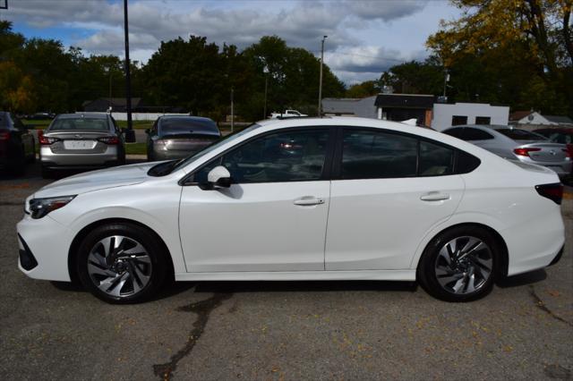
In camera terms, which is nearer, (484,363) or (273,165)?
(484,363)

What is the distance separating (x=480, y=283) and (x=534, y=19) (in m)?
15.4

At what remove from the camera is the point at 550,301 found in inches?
176

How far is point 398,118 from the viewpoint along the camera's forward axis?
52.0 metres

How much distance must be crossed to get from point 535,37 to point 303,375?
17.8 meters

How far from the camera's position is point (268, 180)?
13.5 feet

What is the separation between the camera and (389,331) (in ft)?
12.5

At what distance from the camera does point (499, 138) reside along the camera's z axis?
1187cm

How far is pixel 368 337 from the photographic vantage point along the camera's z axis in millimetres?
3680

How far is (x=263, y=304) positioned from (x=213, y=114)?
1806 inches

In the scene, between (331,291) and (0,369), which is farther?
(331,291)

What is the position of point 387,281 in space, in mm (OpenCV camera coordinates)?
(964, 870, 4883)

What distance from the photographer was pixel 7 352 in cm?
336

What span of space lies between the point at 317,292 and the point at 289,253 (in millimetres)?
625

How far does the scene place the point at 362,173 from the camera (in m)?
4.21

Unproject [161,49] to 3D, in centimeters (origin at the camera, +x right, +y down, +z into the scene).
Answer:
(-978, -1104, 3994)

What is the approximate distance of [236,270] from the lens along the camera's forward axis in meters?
4.16

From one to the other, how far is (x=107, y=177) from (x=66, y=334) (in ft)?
4.64

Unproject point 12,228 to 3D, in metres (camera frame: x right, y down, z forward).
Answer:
(-3.65, 0.51, 6.80)

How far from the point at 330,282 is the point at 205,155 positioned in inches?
67.1

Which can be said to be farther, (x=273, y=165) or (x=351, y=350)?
(x=273, y=165)
